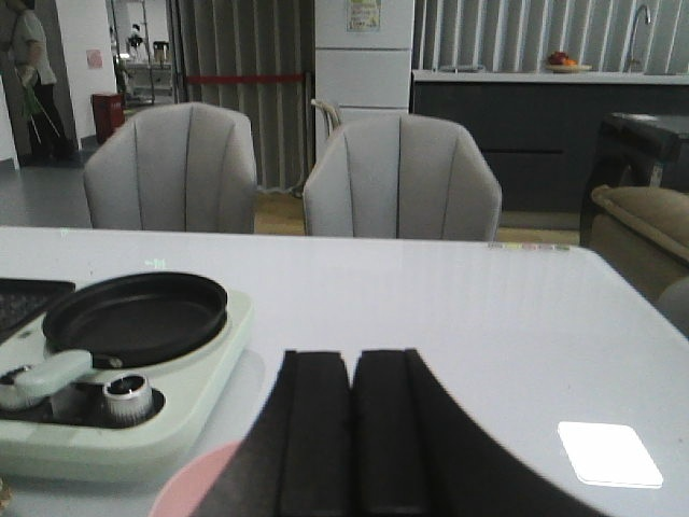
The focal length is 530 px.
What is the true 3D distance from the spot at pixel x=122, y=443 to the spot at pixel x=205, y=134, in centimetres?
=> I'd say 97 centimetres.
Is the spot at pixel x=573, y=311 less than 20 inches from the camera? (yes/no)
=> No.
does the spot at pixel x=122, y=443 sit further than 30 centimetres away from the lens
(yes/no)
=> Yes.
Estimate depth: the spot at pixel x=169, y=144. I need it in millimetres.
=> It's roughly 1250 millimetres from the lens.
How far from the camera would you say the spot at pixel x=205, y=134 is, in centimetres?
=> I'd say 124 centimetres.
